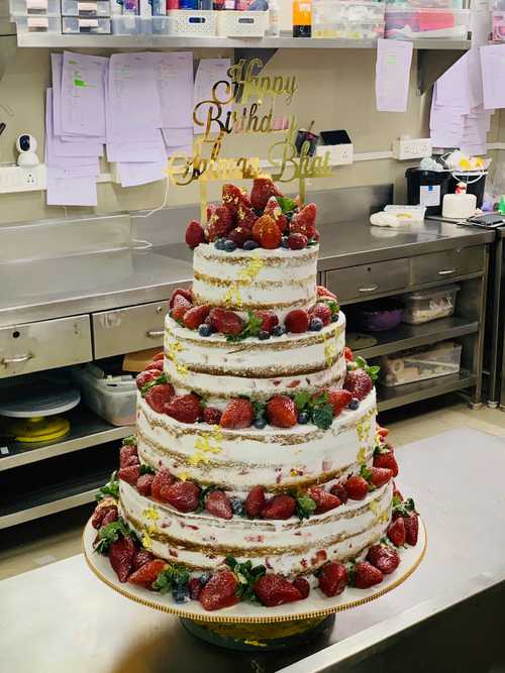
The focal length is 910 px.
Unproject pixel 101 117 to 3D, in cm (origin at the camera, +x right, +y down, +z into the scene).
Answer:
(-59, -85, 352)

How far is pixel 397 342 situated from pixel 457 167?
111 cm

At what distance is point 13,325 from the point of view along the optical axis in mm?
2770

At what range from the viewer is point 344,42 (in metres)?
3.87

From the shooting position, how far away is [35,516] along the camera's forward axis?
2961 mm

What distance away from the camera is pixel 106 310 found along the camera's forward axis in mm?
2959

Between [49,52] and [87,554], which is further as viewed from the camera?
[49,52]

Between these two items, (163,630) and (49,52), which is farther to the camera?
(49,52)

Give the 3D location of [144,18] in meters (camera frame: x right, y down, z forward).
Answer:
(-0.39, -1.17, 3.32)

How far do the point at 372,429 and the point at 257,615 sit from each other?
40 cm

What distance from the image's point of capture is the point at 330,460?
5.12ft

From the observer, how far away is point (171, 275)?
3215 millimetres

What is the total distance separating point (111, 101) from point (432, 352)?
74.3 inches

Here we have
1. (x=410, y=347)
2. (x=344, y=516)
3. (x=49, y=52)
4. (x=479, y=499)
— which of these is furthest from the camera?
(x=410, y=347)

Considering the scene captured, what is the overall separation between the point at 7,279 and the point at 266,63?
1.53 m

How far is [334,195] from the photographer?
438 cm

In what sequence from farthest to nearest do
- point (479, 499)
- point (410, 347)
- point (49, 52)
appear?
point (410, 347) > point (49, 52) > point (479, 499)

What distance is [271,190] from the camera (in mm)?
1594

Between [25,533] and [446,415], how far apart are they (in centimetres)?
212

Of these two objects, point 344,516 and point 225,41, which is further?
point 225,41

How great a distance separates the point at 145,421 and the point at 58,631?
42 cm

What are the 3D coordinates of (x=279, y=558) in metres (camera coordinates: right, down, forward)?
(0.05, 0.37, 1.53)

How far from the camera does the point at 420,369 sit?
4.27m
